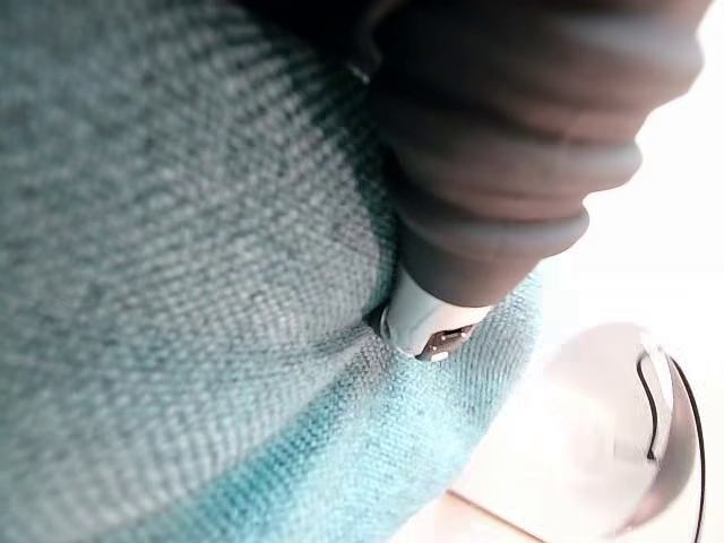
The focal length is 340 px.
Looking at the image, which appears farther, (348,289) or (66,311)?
(348,289)

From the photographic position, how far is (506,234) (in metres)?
0.065

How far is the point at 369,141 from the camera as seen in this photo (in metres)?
0.066

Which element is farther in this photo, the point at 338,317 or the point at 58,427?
the point at 338,317

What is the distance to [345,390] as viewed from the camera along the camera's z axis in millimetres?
91

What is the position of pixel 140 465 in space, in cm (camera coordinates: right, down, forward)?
(-4.3, 3.5, 6.4)

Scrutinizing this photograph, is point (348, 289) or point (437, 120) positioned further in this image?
point (348, 289)

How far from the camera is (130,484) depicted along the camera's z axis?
63 mm

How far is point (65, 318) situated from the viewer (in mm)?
55

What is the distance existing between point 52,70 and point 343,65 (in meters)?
0.041

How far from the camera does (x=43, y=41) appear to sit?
0.038 meters

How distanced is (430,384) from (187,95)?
9.6cm

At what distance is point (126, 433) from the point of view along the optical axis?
62mm

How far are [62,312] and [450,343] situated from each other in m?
0.078

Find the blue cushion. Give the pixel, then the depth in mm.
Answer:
(170, 284), 61 mm

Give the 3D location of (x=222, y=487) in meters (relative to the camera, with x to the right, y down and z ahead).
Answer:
(-0.032, 0.045, 0.074)

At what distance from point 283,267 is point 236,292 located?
0.010 m

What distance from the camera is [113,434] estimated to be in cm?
6.1
